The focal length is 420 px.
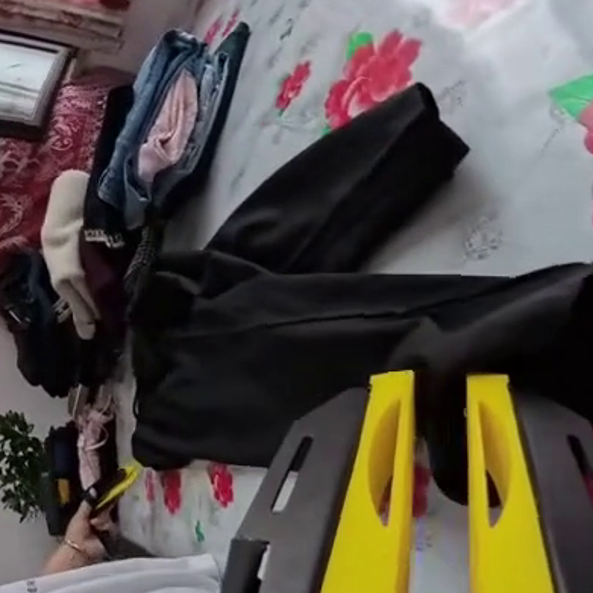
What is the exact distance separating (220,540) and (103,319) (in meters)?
0.732

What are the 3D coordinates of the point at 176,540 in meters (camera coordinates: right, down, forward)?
(-0.254, 0.445, 0.730)

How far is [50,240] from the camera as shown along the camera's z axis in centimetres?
99.8

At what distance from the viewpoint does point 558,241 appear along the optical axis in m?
0.241

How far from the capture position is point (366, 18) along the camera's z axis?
496 millimetres

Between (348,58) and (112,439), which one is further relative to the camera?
(112,439)

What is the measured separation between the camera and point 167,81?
74.6 centimetres

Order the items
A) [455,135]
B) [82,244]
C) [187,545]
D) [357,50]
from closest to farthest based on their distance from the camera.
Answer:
[455,135], [357,50], [187,545], [82,244]

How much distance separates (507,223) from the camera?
0.908ft

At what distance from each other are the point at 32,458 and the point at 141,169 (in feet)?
4.233

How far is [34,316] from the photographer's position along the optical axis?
1.079 meters

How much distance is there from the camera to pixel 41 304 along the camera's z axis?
108.7 centimetres

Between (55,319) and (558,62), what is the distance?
1217mm

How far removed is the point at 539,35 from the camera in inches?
11.09

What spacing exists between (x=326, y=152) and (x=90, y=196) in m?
0.639

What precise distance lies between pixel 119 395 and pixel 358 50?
3.759ft

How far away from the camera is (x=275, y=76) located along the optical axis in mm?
675

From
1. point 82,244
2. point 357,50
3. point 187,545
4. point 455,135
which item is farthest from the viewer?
point 82,244

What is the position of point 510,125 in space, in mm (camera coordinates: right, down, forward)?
(153, -139, 291)

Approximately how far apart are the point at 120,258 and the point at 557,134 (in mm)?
975

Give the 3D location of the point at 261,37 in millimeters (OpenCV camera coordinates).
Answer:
(-93, -507, 788)

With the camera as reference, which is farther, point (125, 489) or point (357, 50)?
point (125, 489)

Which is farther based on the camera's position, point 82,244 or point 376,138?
point 82,244
